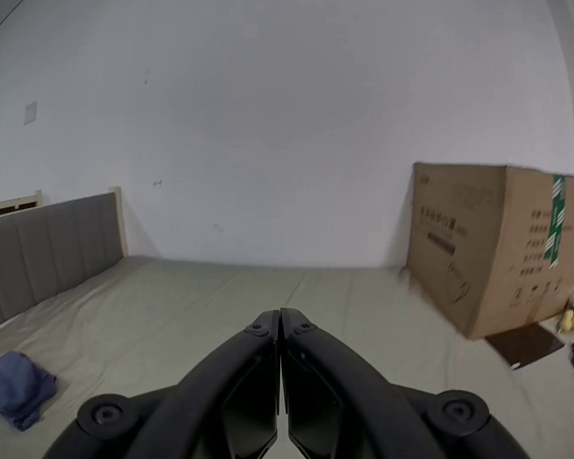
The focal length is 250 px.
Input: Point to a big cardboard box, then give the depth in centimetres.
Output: (495, 255), 48 centimetres
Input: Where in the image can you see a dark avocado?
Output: Dark avocado not found.
